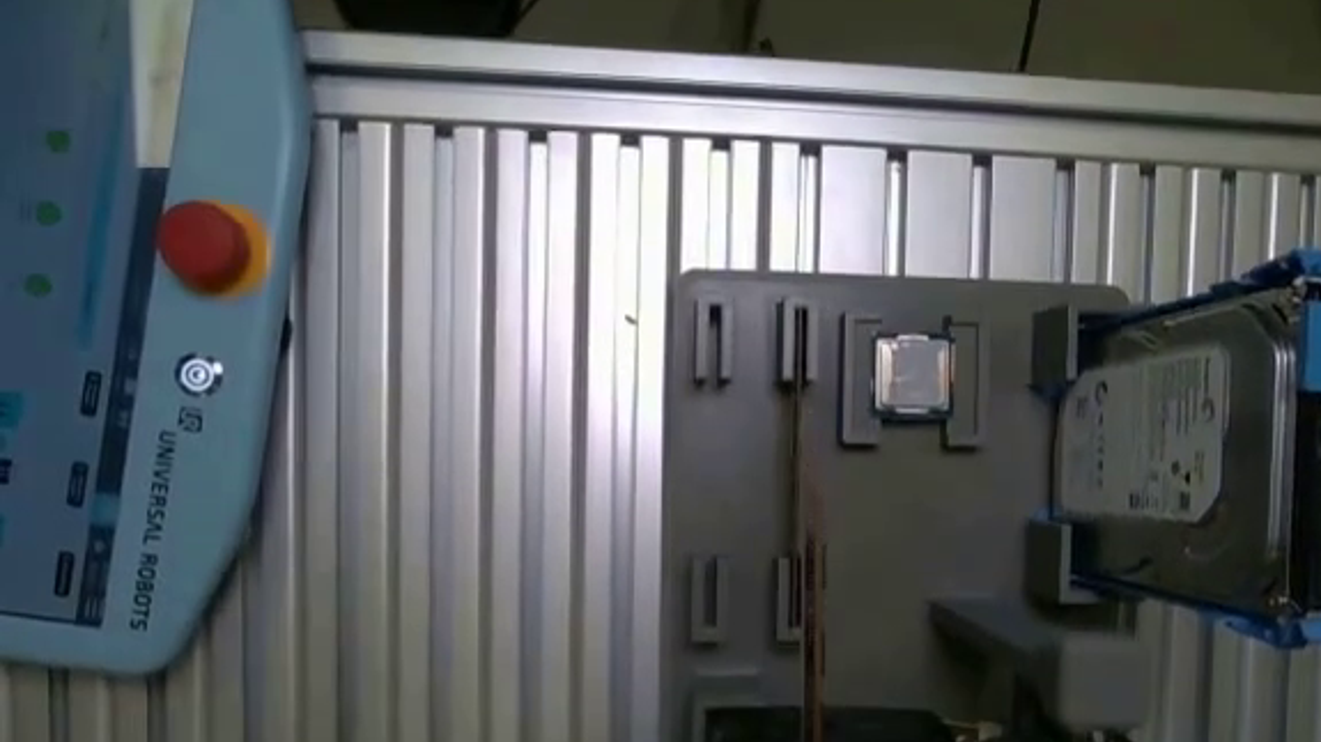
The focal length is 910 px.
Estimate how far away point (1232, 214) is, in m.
0.423
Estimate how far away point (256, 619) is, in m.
0.392
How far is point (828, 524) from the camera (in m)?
0.402
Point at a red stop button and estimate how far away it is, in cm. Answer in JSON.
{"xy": [201, 240], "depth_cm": 33.2}
